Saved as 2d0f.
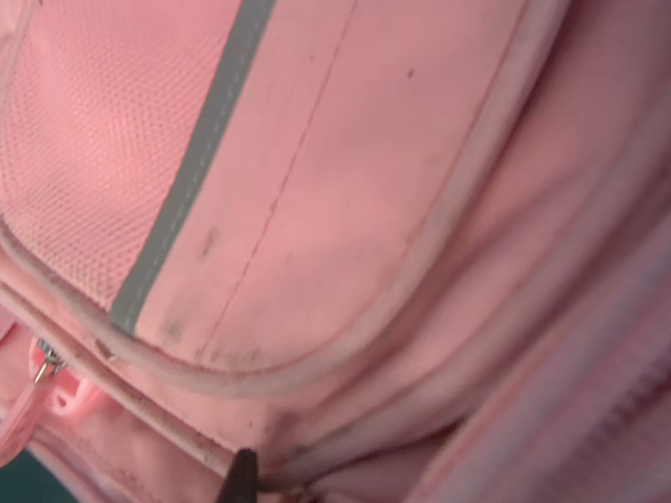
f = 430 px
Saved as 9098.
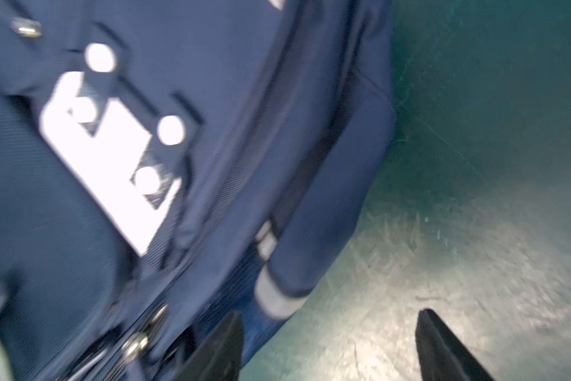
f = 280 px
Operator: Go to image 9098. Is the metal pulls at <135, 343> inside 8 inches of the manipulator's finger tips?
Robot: Yep.
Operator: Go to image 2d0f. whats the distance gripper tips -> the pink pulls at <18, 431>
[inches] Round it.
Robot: 4
